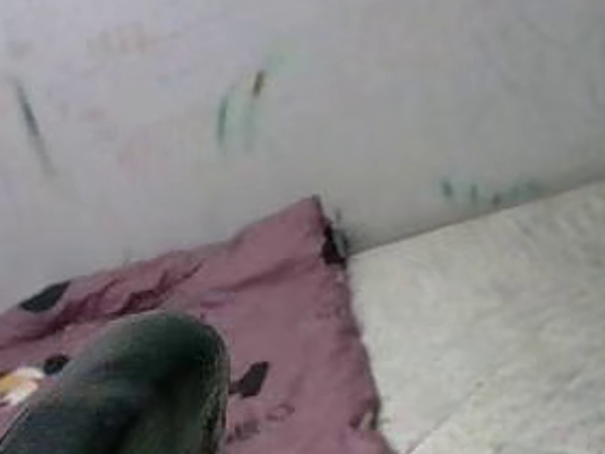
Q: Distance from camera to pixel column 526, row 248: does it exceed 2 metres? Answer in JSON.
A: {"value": false}
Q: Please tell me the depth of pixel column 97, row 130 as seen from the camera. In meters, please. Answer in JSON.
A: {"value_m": 1.40}
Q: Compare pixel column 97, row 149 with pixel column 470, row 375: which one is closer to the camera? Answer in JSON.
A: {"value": "pixel column 470, row 375"}
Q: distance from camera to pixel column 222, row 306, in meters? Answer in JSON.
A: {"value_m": 1.29}
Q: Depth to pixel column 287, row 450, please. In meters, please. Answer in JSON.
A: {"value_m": 0.88}
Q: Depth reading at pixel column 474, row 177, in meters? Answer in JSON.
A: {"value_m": 1.40}
